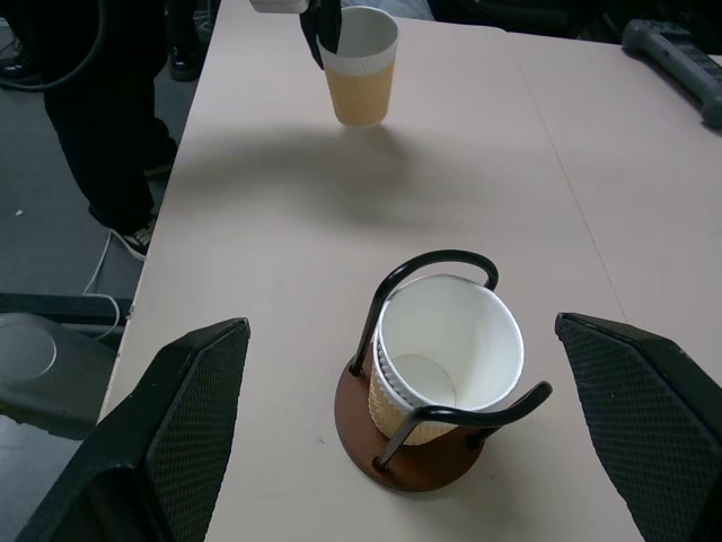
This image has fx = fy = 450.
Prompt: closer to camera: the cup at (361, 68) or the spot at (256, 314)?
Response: spot at (256, 314)

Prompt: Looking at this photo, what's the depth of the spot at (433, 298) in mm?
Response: 242

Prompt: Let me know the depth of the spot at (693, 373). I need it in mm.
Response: 70

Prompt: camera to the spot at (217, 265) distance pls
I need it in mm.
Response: 349

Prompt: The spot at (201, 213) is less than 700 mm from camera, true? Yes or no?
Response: Yes.

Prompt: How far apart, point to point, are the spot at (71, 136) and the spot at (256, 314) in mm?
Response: 837

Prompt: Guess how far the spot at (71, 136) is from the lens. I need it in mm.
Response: 910

